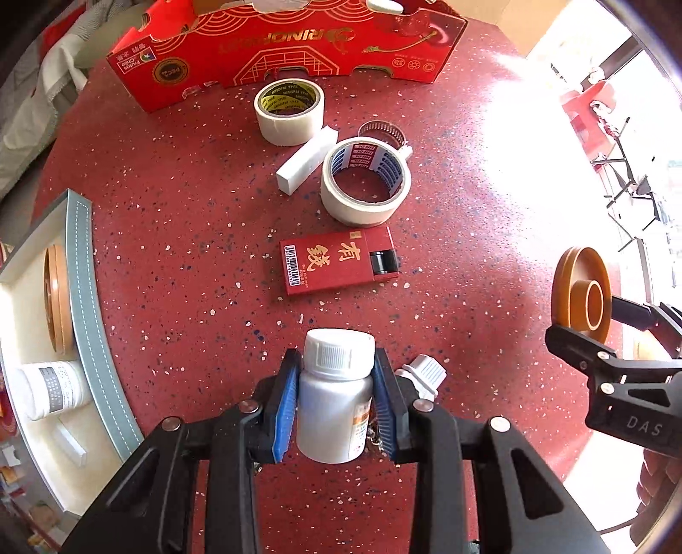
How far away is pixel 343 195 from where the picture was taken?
0.159 m

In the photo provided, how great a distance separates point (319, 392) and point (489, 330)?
0.535 ft

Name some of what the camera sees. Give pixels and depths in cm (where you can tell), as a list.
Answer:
- small white plastic clip [422,375]: 16.5 cm
- grey label [53,388]
- grey-rimmed white tray [83,290]
- white block [305,160]: 17.1 cm
- red cardboard carton [273,56]
- speckled red table [171,239]: 17.8 cm

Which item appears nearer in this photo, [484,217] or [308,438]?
[308,438]

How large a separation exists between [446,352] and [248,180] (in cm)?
20.4

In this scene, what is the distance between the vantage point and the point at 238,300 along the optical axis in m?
0.178

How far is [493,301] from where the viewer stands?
0.191 meters

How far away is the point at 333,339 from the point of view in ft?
0.334

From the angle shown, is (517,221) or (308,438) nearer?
(308,438)

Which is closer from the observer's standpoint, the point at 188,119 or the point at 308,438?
the point at 308,438

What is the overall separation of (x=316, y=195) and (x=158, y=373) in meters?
0.189

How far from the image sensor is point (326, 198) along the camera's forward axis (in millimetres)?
172

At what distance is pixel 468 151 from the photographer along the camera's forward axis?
204 millimetres

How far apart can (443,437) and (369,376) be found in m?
0.045

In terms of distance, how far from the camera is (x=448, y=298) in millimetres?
189

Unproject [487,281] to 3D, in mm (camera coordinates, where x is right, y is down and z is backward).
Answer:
(128, -8, -192)

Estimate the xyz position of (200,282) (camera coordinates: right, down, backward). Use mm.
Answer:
(-100, -6, -177)

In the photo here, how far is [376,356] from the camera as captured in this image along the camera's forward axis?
0.112 metres
